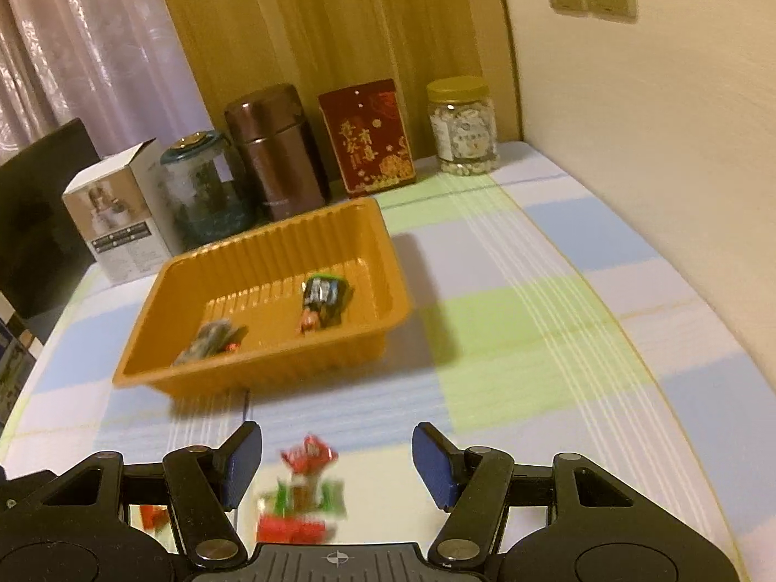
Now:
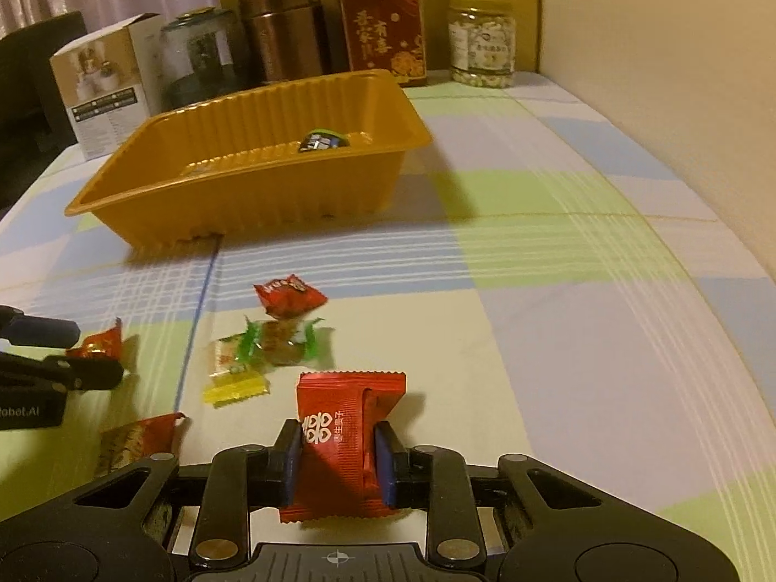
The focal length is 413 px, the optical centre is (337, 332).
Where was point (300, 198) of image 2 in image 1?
[308, 362]
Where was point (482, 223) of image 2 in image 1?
[464, 363]
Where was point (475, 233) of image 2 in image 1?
[457, 375]
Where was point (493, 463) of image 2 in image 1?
out of view
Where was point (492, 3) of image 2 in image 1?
[467, 91]
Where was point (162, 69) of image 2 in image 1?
[169, 198]
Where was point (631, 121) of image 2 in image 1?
[612, 194]
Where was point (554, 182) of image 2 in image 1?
[533, 298]
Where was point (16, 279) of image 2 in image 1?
[72, 420]
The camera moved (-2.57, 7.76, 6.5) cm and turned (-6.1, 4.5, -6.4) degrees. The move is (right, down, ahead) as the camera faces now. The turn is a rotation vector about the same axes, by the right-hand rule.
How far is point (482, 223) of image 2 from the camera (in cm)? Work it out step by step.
Match in image 1: (464, 363)
Lens distortion: too large to triangulate
Depth ≈ 27.4 cm
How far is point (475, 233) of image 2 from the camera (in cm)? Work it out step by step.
Match in image 1: (457, 375)
Lens distortion: too large to triangulate
Depth ≈ 26.7 cm
